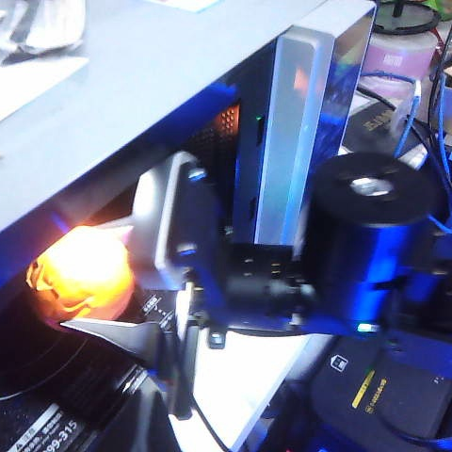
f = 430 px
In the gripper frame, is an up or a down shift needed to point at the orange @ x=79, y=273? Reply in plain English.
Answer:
The gripper should go down.
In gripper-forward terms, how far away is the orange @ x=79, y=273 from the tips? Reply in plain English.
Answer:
Something like 174 mm.
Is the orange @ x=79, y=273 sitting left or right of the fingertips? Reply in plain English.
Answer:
I'd say left.
